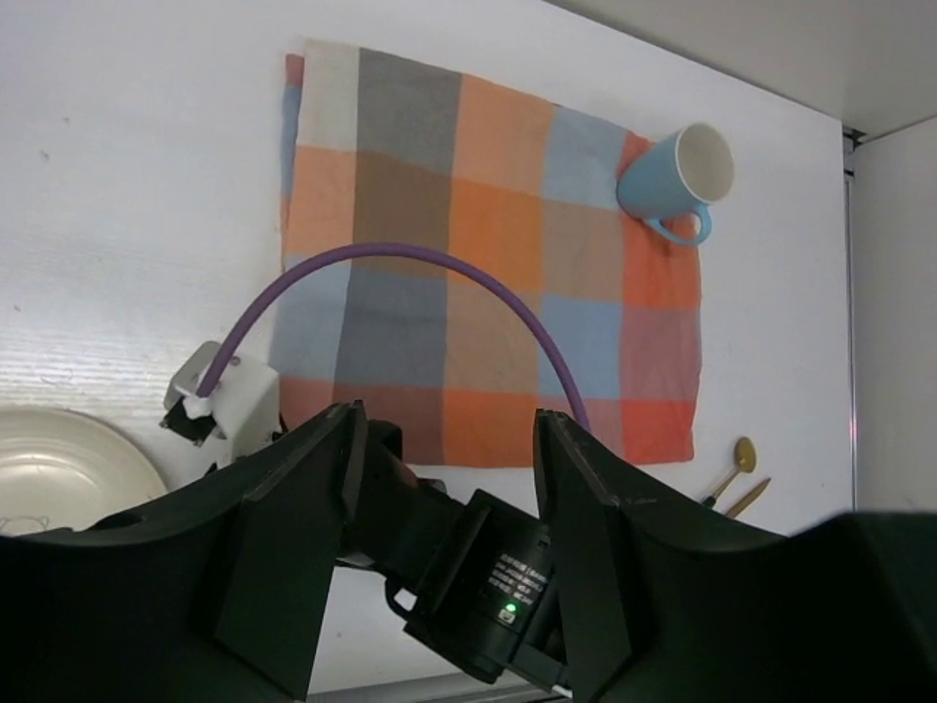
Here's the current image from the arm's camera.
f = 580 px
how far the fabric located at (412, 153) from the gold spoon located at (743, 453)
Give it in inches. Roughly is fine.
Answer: 20 inches
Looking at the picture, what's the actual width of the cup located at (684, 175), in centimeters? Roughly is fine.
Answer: 9 centimeters
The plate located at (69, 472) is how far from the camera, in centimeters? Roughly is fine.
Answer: 41 centimeters
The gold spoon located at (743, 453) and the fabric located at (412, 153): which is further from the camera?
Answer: the gold spoon
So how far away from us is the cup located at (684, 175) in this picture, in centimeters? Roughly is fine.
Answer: 60 centimeters
